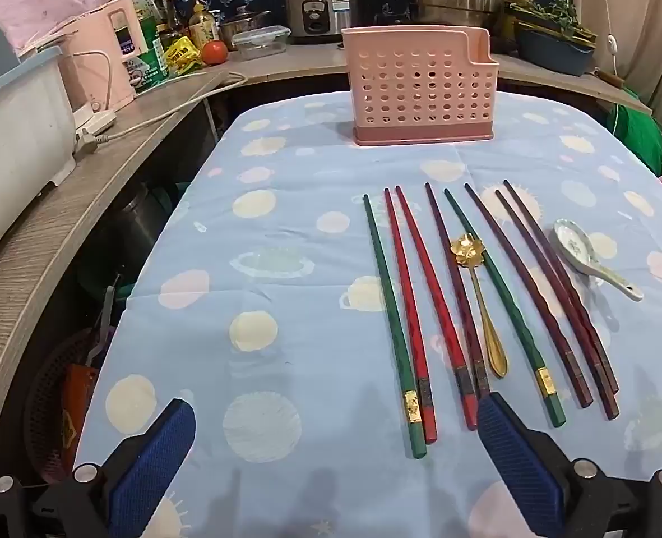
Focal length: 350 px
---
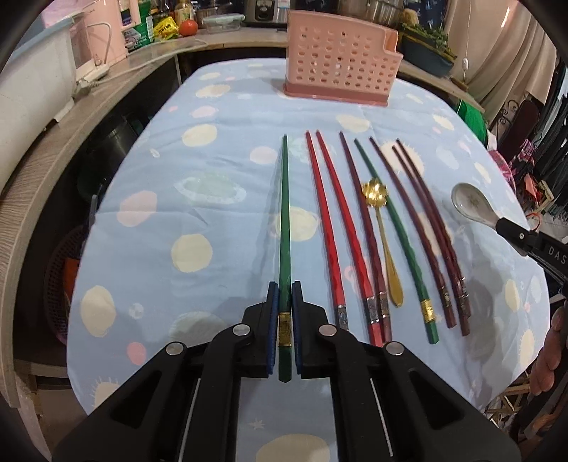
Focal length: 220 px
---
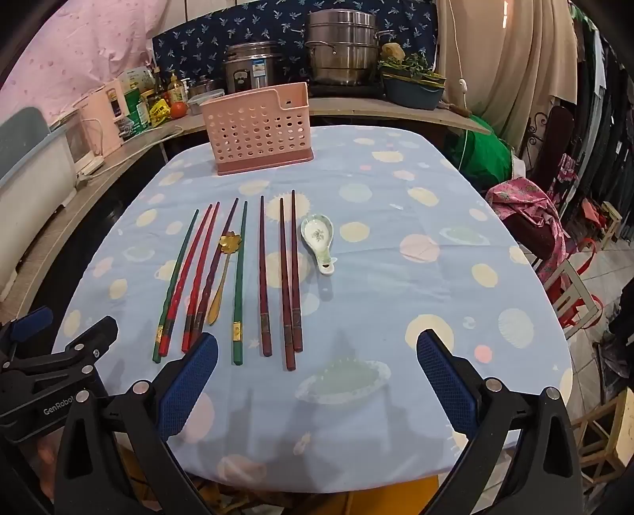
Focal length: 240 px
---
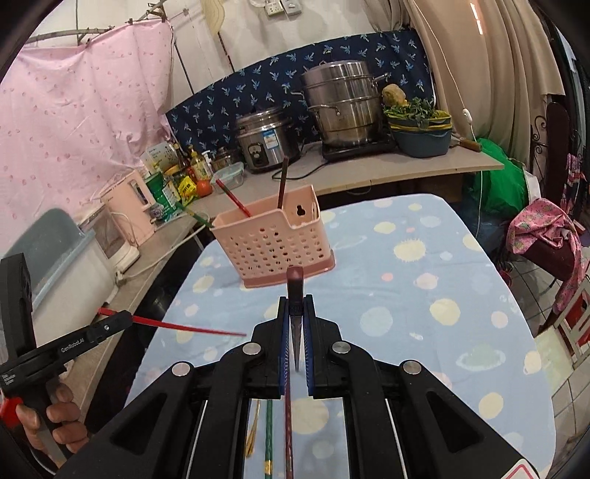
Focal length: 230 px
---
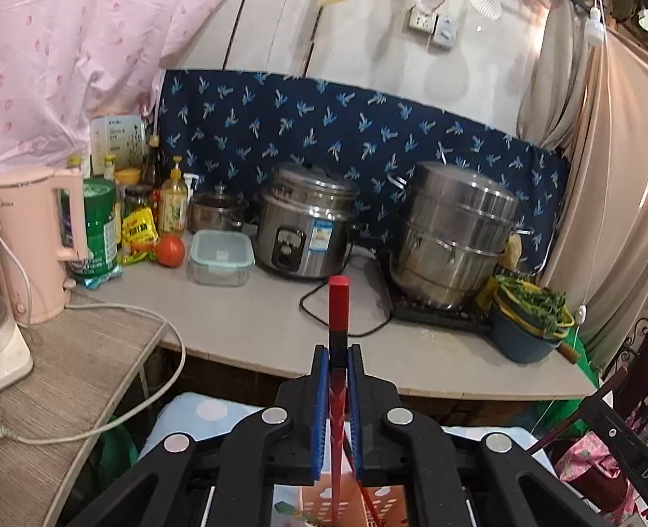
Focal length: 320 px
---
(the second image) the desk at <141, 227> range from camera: 16.9 cm
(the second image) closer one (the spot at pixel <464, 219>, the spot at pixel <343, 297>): the spot at pixel <343, 297>
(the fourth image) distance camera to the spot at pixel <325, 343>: 8.4 cm
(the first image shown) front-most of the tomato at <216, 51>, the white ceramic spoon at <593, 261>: the white ceramic spoon
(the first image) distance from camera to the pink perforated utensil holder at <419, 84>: 35.0 cm
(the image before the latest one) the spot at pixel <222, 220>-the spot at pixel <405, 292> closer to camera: the spot at pixel <405, 292>
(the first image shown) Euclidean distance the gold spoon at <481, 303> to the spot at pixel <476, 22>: 84.5 cm
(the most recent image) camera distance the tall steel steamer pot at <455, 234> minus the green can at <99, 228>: 12.8 cm
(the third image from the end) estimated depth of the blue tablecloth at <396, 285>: 23.3 cm
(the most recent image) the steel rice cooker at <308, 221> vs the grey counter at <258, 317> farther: the steel rice cooker
